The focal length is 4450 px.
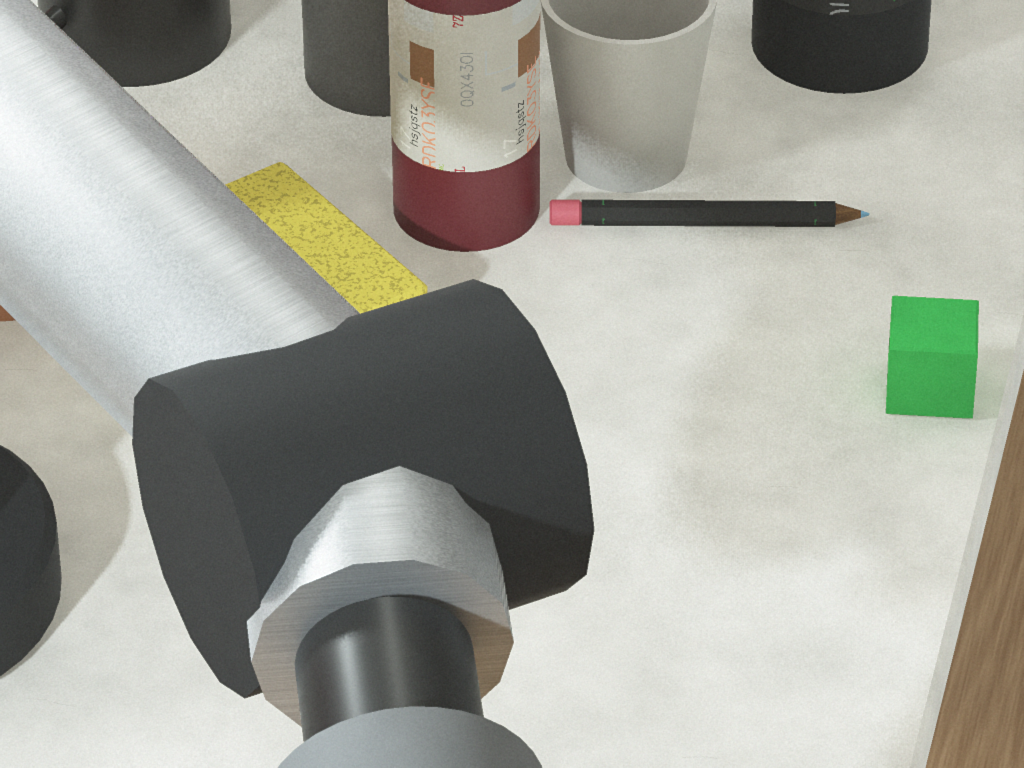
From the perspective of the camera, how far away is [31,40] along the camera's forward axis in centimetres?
142.2

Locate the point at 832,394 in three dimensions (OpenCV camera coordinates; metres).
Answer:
(0.124, 0.004, 1.726)

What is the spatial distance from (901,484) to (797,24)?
26.4 cm

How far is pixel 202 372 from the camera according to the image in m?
1.340

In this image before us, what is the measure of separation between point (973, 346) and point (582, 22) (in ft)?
0.792

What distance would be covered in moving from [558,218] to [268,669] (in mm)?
518

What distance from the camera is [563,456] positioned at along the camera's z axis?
4.392 ft

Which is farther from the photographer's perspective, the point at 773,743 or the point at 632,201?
the point at 632,201

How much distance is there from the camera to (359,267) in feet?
5.723

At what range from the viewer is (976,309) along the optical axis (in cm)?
171.3

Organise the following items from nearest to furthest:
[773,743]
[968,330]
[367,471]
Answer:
[367,471] → [773,743] → [968,330]

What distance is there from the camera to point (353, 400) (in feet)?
4.348

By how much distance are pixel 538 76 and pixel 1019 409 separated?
1.226 metres

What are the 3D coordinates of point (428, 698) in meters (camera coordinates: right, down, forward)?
(-0.024, 0.090, 1.271)

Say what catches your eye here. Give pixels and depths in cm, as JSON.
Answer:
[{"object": "pencil", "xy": [700, 213], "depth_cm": 180.4}, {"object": "cup", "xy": [627, 86], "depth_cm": 178.5}]

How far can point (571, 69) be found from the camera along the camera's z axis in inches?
70.52

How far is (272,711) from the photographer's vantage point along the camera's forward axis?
158.8cm

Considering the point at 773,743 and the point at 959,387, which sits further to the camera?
the point at 959,387
